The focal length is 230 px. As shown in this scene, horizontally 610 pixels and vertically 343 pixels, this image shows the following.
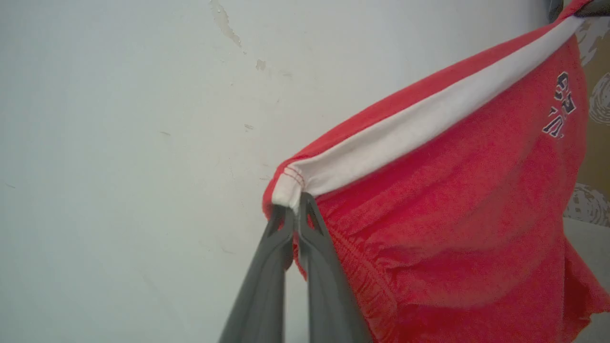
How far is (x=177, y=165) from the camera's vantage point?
0.363 m

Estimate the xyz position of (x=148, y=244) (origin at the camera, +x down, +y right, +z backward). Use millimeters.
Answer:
(121, -238, -359)

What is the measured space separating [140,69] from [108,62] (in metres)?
0.042

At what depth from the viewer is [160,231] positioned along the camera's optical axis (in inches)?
14.24

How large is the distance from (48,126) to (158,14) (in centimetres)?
22.2

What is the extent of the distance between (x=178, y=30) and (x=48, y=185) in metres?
0.288

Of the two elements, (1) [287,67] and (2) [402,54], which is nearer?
(1) [287,67]

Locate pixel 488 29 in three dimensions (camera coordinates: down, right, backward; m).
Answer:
(-0.305, 0.413, -0.497)

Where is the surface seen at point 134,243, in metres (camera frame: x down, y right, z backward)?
(0.117, -0.255, -0.351)

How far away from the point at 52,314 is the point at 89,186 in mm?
204

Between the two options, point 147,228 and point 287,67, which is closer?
point 147,228

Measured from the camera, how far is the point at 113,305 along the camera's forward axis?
0.353 meters

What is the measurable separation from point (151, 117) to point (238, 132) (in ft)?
0.418

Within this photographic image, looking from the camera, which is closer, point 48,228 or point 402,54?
point 48,228

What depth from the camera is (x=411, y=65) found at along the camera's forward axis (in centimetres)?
50.7

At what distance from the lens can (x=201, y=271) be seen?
39.8 cm

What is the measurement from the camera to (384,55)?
1.595 ft

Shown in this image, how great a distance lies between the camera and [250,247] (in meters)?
0.425

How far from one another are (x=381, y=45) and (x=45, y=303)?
720 mm

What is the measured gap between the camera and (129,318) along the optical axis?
1.202ft

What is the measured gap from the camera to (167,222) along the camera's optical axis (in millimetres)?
364
